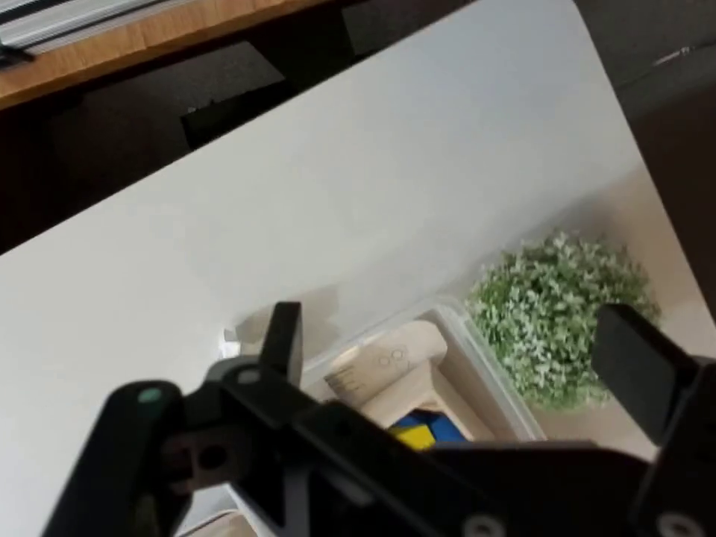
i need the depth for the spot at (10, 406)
49.5 cm
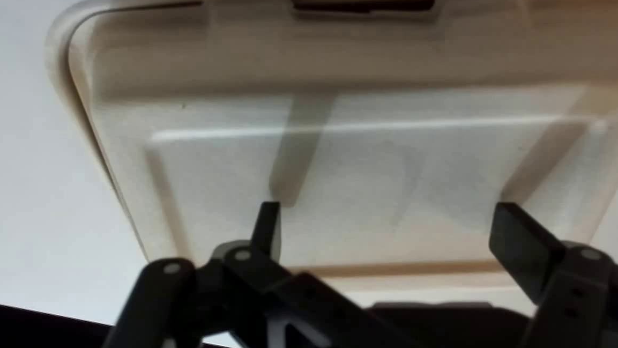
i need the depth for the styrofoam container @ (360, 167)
15.0 cm
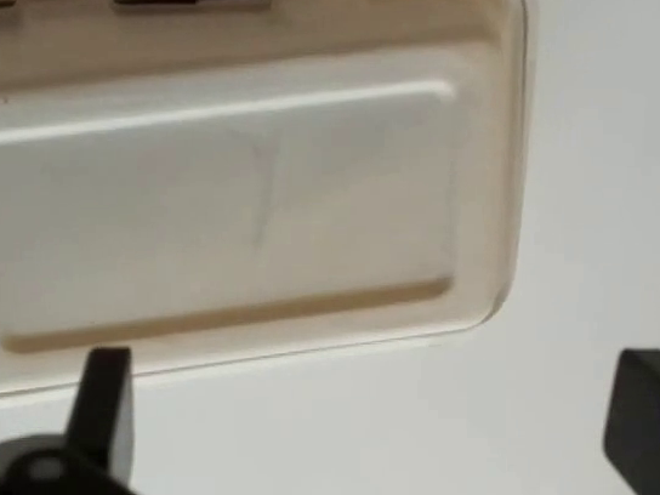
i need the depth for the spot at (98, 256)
30.1 cm
